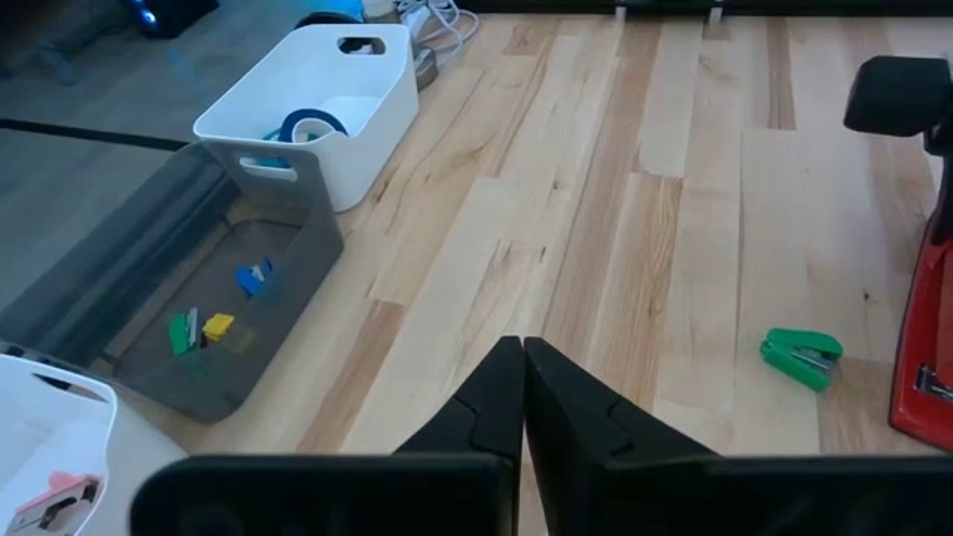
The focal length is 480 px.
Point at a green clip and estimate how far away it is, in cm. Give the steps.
Position in the image: (801, 352)
Endpoints: (788, 375), (812, 333)
Apparent size = √((812 - 788)² + (375 - 333)²) = 48 px
Real size ≈ 2.9 cm
Distance from the camera = focal length × real size / apparent size = 480 × 2.9 / 48 = 29.0 cm
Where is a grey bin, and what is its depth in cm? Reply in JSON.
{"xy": [210, 216], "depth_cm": 42.9}
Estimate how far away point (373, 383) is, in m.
0.32
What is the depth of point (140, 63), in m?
2.82
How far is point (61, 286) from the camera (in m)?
0.33
